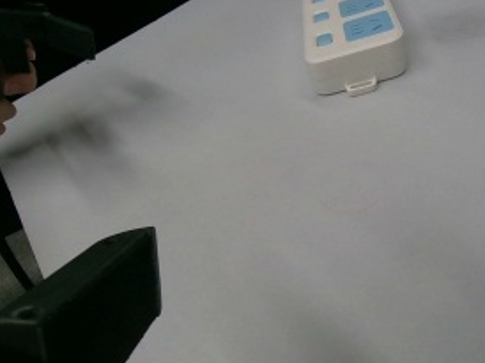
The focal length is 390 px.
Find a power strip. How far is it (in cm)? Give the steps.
Location: (356, 50)
Edge pixels: (305, 47), (404, 47)
Span in pixels = 404 - 305 = 99 px
Real span ≈ 7.1 cm
Distance = focal length × real span / span in pixels = 390 × 7.1 / 99 = 28.0 cm
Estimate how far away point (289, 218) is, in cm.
21.9
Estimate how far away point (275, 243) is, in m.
0.210
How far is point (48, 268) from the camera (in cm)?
25.4
